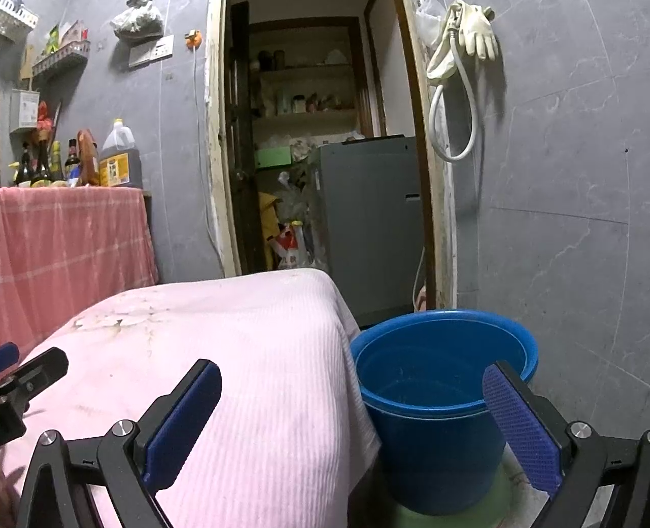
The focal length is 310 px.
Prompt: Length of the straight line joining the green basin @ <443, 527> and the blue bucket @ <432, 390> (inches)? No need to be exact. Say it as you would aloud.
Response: Ten inches

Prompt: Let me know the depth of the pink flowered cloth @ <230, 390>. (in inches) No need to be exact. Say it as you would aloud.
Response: Nine inches

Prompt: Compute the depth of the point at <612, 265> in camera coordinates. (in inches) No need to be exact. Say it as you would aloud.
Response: Seventeen inches

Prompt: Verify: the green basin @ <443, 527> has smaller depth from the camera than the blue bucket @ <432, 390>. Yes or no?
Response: Yes

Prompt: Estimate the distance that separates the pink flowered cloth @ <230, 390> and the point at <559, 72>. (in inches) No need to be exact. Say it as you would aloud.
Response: Thirty-three inches

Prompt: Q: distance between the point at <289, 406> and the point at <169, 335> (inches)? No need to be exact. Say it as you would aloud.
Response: Seven inches

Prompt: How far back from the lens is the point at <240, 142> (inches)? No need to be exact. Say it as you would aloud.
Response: Sixty-five inches

